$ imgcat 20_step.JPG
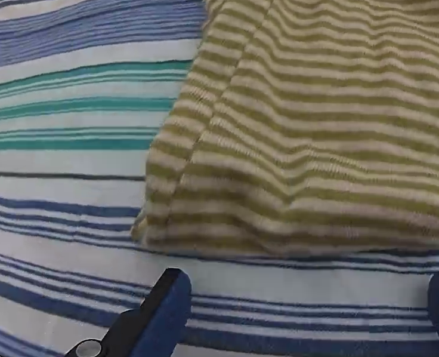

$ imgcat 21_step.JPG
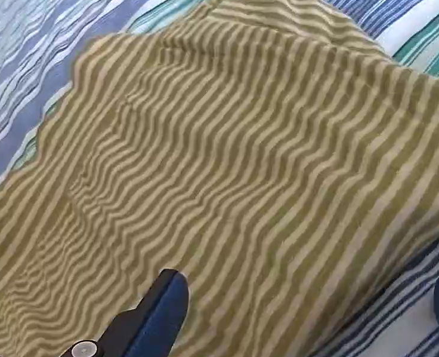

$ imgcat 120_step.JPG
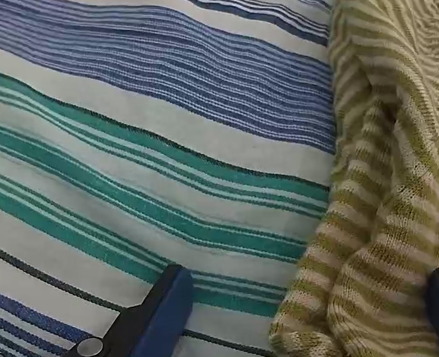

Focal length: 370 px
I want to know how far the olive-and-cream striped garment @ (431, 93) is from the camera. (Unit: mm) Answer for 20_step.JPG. 126 millimetres
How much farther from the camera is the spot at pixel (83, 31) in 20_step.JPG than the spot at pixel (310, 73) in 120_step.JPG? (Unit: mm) 51 millimetres
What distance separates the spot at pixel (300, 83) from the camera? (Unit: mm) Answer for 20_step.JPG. 141 millimetres
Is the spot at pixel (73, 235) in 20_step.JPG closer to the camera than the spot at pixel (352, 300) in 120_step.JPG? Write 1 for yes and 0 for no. 0
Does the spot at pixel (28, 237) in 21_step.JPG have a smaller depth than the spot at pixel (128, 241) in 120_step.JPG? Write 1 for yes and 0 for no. 0
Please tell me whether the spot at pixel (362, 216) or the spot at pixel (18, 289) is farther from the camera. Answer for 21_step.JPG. The spot at pixel (18, 289)
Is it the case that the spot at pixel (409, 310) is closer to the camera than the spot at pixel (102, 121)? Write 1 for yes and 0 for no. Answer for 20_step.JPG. 1
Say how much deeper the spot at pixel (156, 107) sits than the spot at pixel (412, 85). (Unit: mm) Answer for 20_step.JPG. 30 millimetres
